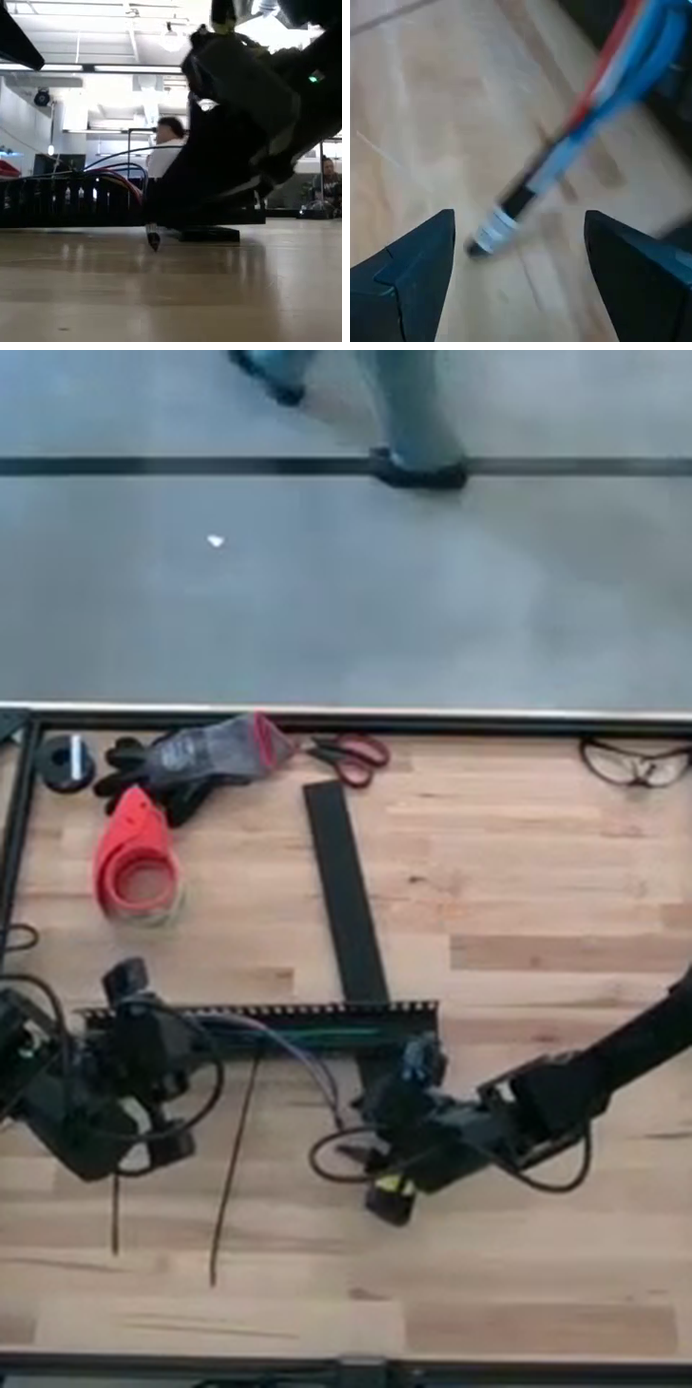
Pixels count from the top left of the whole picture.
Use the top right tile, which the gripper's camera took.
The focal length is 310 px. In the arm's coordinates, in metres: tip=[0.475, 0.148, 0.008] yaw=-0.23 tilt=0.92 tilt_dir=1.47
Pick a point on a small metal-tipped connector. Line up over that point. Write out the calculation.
Small metal-tipped connector: pixel (495, 228)
Going straight down, the gripper lands at: (526, 240)
Offset right in the image ≈ -0.011 m
Offset up in the image ≈ 0.002 m
Image right, in the arm's axes = (cos(yaw), sin(yaw)) = (cos(-0.23), sin(-0.23)) = (0.974, -0.228)
Image up, in the arm's axes = (-sin(yaw), cos(yaw)) = (0.228, 0.974)
Move = offset right * image right + offset up * image up = -0.011 * (0.974, -0.228) + 0.002 * (0.228, 0.974) = (-0.010, 0.004) m
Target = tip + move = (0.475, 0.148) + (-0.010, 0.004) = (0.465, 0.152) m
Distance to move = sqrt((-0.010)^2 + 0.004^2) = 0.011 m
Lined up before the move (within 0.02 m)? 0.011 < 0.02, so yes
